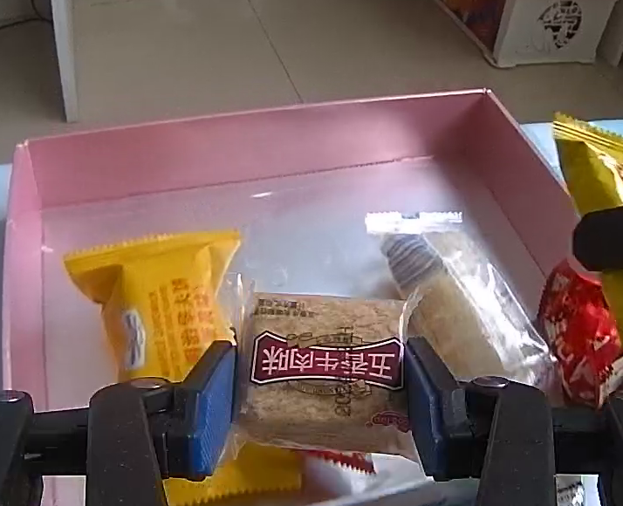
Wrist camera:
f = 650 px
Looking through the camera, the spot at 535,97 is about 1023 mm away.
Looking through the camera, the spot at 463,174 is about 359 mm away.
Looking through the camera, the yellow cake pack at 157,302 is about 229 mm away.
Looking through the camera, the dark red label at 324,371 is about 135 mm away.
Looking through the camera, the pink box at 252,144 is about 325 mm away.
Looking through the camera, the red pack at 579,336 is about 249 mm away.
